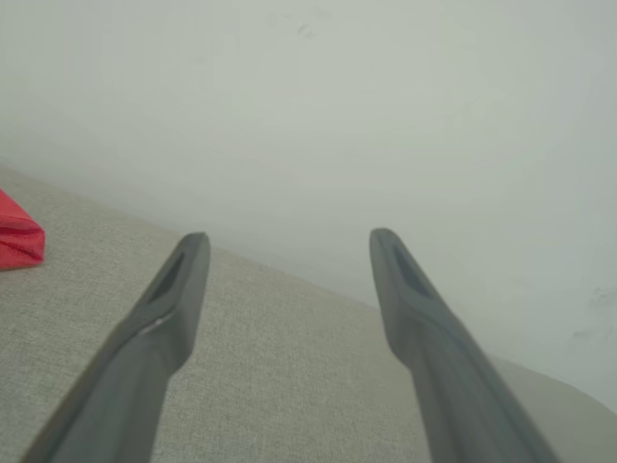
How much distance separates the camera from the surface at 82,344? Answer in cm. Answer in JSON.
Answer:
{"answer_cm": 27.7}
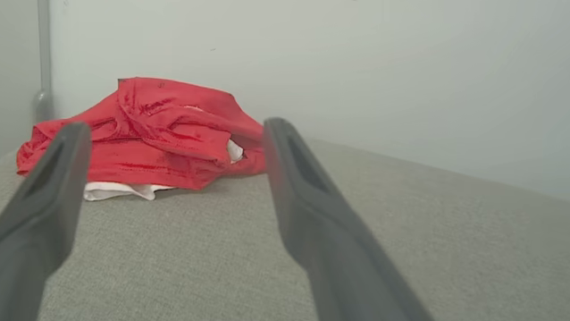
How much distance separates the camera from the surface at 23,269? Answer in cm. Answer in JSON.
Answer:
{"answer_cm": 6.9}
